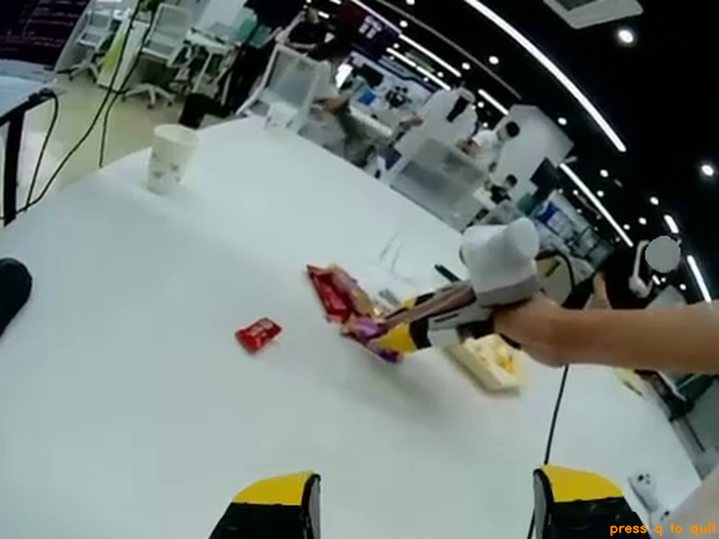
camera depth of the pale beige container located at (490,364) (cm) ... 50
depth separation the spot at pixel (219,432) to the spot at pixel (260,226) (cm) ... 27
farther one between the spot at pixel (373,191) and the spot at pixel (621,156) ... spot at pixel (621,156)
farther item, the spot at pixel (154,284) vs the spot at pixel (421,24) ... spot at pixel (421,24)
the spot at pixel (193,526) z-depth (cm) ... 16
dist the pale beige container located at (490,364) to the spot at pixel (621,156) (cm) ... 526
